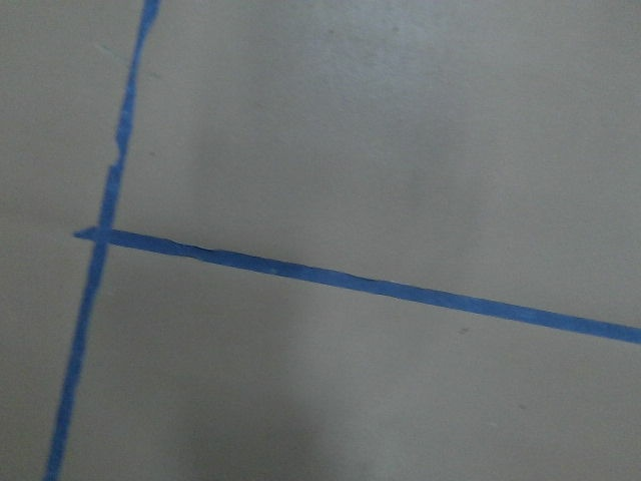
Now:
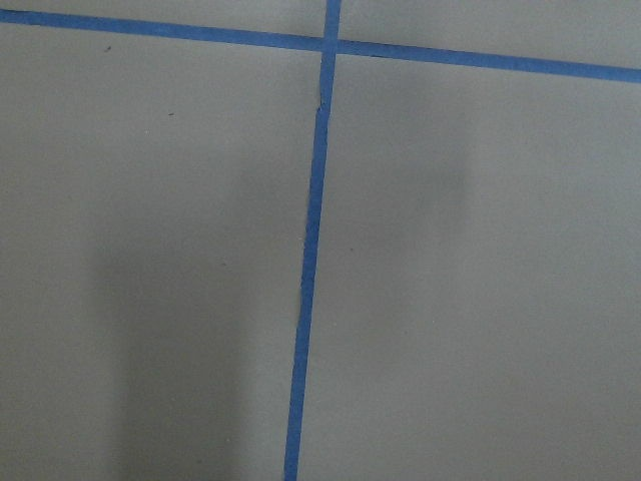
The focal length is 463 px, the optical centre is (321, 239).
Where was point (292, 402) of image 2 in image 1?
out of view
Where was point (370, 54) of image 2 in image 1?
out of view
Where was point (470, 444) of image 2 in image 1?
out of view
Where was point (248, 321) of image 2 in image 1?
out of view
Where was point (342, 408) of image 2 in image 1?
out of view
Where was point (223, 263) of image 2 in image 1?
out of view
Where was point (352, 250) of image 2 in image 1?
out of view
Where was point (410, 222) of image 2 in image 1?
out of view
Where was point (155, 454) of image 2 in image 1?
out of view
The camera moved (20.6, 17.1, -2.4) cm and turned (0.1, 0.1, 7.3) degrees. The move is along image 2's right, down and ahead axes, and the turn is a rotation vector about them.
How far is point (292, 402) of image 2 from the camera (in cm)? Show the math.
Same point in image 1: out of view, so can't triangulate
Depth by eye ~ 35.8 cm
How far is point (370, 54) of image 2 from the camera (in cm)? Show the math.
Same point in image 1: out of view, so can't triangulate
Depth by eye ~ 34.6 cm
